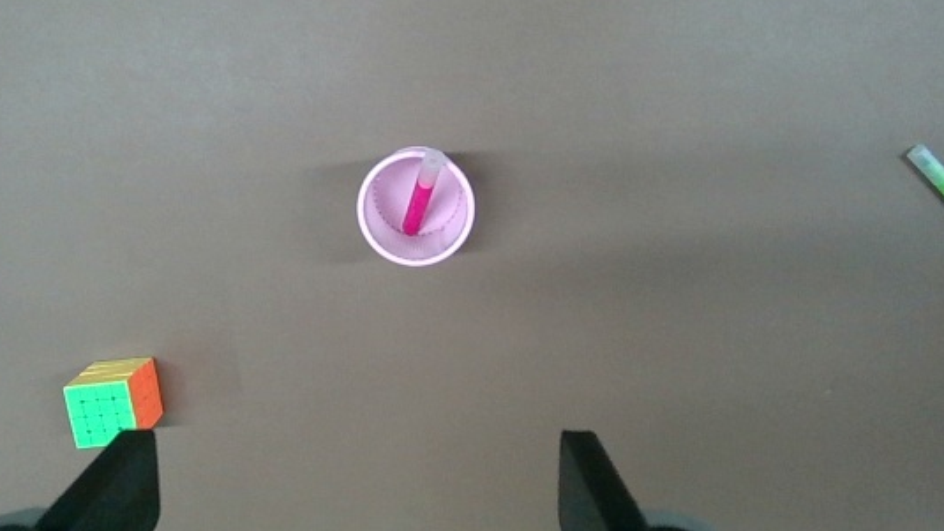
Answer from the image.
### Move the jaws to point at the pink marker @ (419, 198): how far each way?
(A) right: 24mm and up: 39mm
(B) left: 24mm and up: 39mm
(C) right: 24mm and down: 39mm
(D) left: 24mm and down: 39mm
(A) right: 24mm and up: 39mm

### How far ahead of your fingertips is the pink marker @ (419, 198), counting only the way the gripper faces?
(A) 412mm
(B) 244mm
(A) 412mm

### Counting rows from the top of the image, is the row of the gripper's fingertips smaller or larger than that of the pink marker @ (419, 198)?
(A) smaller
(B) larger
(B) larger

